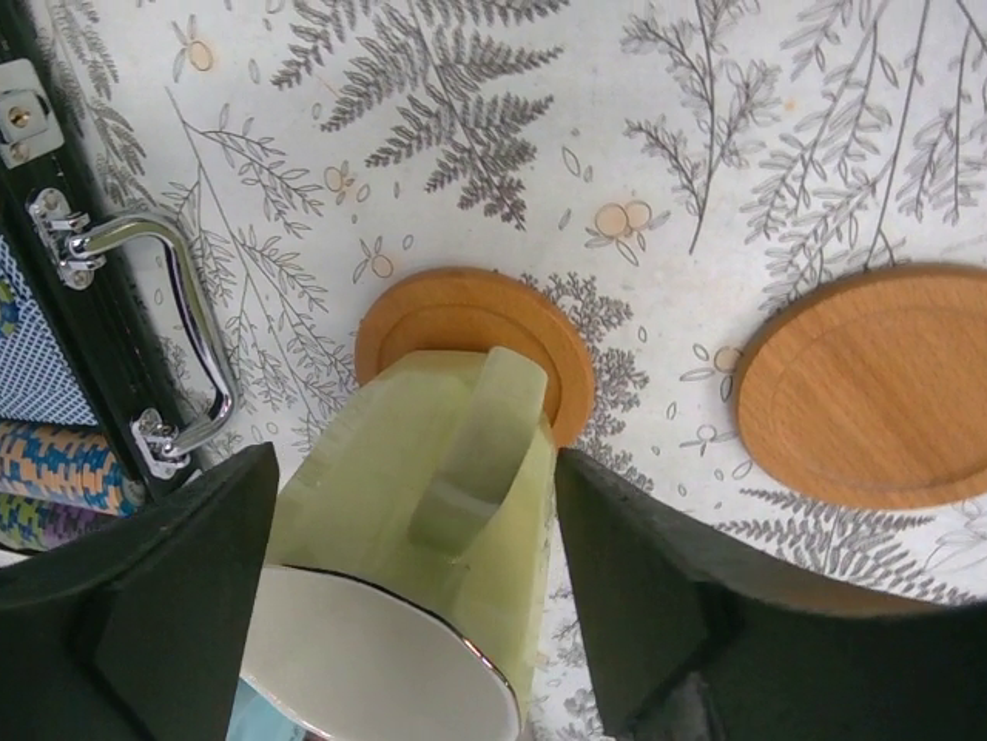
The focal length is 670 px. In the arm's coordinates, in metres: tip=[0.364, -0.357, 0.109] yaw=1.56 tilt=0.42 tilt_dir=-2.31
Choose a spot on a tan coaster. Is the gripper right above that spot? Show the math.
Tan coaster: pixel (904, 385)
Spot straight below the gripper: (502, 290)
Gap right in the image ≈ 0.124 m
Gap up in the image ≈ -0.013 m
Image right, in the arm's axes = (cos(yaw), sin(yaw)) = (cos(1.56), sin(1.56)) = (0.011, 1.000)
Image up, in the arm's axes = (-sin(yaw), cos(yaw)) = (-1.000, 0.011)
Move = gap right · image right + gap up · image up = 0.124 · (0.011, 1.000) + (-0.013) · (-1.000, 0.011) = (0.014, 0.124) m
Target = tip + move = (0.364, -0.357) + (0.014, 0.124) = (0.378, -0.233) m
Distance to move = √(0.014² + 0.124²) = 0.125 m
Lined up (within 0.02 m)? 0.125 ≥ 0.02, so no
